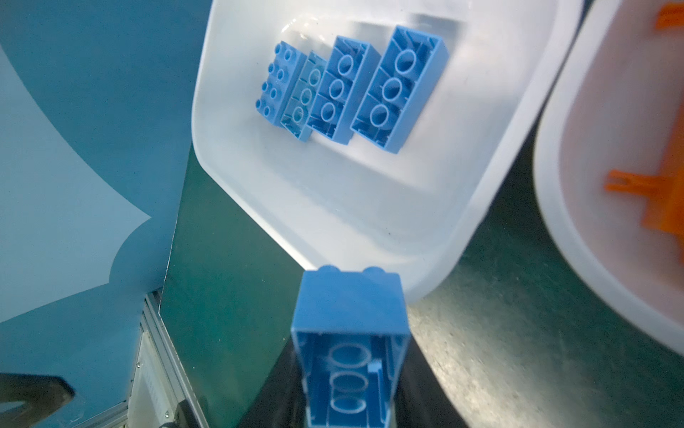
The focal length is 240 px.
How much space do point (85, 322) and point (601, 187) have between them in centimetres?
66.4

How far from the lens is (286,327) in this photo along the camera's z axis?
239 mm

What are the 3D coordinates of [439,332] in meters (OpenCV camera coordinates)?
(0.064, 0.076, 0.154)

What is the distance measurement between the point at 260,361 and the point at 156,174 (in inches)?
11.90

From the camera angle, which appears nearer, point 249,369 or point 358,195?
point 358,195

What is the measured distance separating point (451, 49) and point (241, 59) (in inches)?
6.93

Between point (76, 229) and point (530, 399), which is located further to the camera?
point (76, 229)

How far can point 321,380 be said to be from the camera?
0.077m

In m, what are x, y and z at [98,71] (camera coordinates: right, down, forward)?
(-0.286, -0.147, 0.282)

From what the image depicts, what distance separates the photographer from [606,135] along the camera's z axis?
10.5 cm

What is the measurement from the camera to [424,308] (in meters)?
0.159

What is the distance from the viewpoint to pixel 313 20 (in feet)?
0.697

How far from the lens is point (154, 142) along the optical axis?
34.8 centimetres

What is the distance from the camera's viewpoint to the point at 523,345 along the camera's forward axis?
129 millimetres

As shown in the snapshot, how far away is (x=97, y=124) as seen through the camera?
11.88 inches

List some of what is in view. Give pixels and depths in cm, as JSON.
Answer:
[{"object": "blue brick", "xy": [350, 315], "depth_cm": 6.7}]

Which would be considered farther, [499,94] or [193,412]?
[193,412]

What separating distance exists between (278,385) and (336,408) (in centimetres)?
2.4
